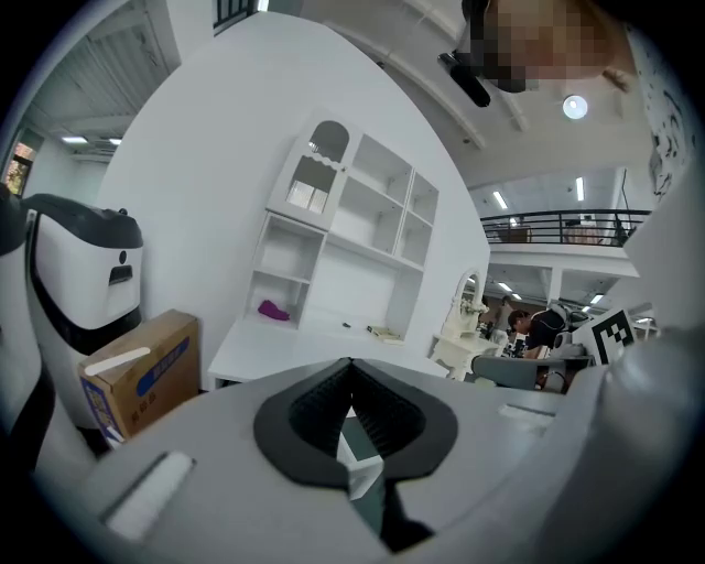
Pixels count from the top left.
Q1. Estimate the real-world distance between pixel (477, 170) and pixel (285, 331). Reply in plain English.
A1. Best guess: 5.70 metres.

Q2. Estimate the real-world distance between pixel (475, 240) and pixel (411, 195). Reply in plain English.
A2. Best guess: 1.21 metres.

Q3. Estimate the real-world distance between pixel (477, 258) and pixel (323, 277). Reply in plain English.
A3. Best guess: 1.99 metres.

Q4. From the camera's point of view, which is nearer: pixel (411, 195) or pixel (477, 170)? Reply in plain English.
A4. The nearer one is pixel (411, 195).

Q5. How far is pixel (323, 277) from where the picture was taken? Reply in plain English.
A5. Roughly 1.01 metres.

